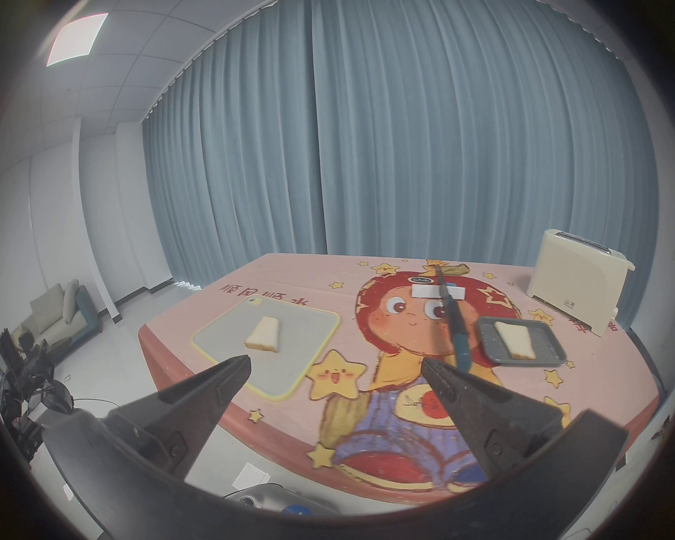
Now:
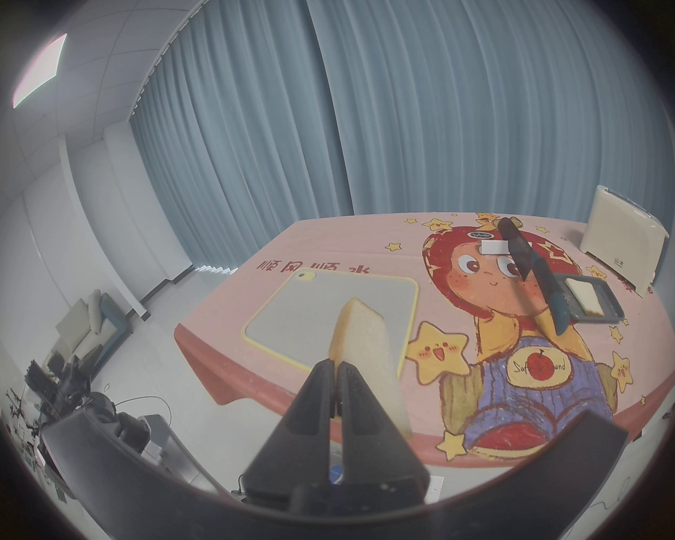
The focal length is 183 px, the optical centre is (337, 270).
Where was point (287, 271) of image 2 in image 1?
[243, 295]
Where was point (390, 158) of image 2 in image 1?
[364, 204]
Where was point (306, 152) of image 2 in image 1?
[291, 190]
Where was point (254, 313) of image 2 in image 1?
[205, 325]
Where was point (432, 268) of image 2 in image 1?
[361, 306]
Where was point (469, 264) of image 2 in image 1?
[397, 305]
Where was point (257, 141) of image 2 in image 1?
[251, 173]
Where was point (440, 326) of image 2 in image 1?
[345, 355]
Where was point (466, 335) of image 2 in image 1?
[366, 366]
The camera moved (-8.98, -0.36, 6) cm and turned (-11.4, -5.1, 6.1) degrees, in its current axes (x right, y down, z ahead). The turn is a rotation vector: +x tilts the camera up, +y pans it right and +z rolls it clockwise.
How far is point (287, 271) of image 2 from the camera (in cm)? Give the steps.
Same point in image 1: (243, 295)
Lens distortion: too large to triangulate
Depth ≈ 42.0 cm
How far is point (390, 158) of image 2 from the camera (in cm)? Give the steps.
Same point in image 1: (364, 204)
Lens distortion: too large to triangulate
Depth ≈ 87.8 cm
